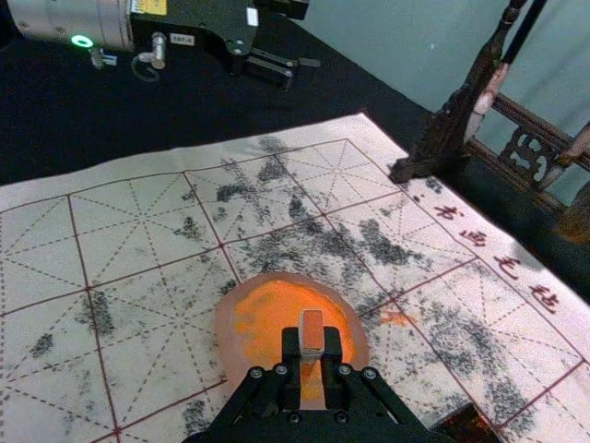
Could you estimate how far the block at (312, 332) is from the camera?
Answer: Judging by eye, the block at (312, 332) is 5.7 inches from the camera.
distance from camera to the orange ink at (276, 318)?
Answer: The distance between the camera and the orange ink at (276, 318) comes out to 9.4 inches.
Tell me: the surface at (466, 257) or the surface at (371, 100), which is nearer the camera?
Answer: Depth-wise, of the surface at (466, 257) and the surface at (371, 100), the nearer is the surface at (466, 257).
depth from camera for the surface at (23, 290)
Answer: In camera coordinates, the surface at (23, 290) has a depth of 9.6 inches.
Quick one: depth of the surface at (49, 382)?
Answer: The camera sees the surface at (49, 382) at a depth of 8.1 inches.
